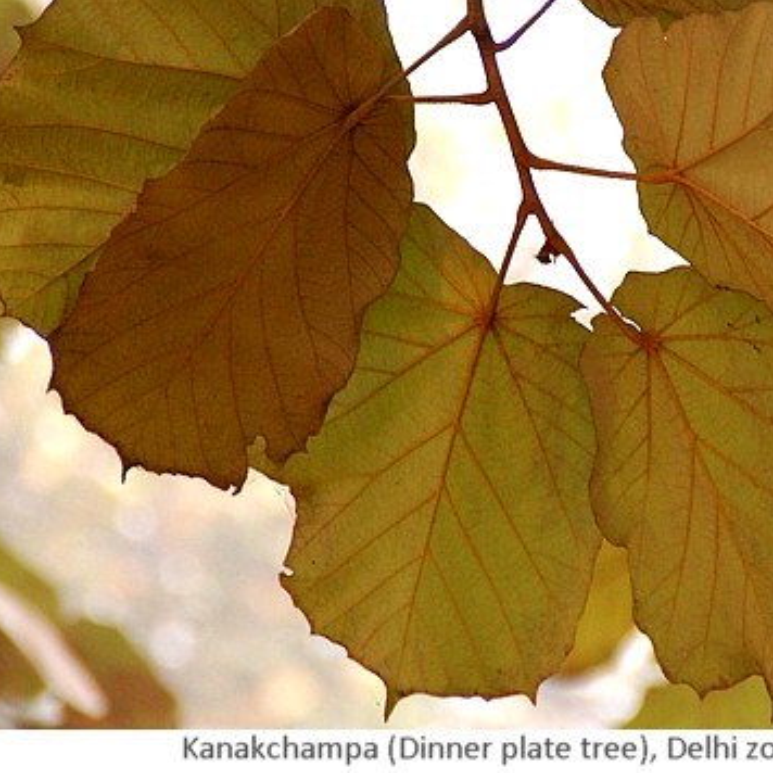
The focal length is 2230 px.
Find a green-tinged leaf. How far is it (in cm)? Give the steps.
Position in the image: (450, 480)
Edges: (433, 693), (467, 246)
Size in pixels = sqrt((467 - 433)^2 + (693 - 246)^2) = 448 px
True size: about 23.4 cm
Distance = focal length * true size / size in pixels = 2230 * 23.4 / 448 = 116.5 cm
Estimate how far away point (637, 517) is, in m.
1.144
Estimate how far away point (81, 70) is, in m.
1.128
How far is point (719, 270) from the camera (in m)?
1.114
